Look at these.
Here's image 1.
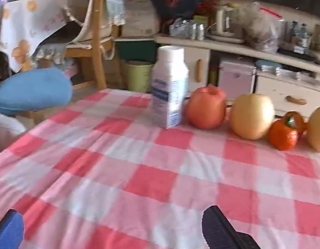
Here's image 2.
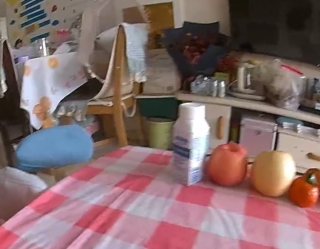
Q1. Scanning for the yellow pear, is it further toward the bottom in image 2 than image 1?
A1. Yes

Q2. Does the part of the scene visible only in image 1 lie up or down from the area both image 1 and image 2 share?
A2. Down

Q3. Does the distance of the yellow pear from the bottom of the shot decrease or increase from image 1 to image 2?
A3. Decrease

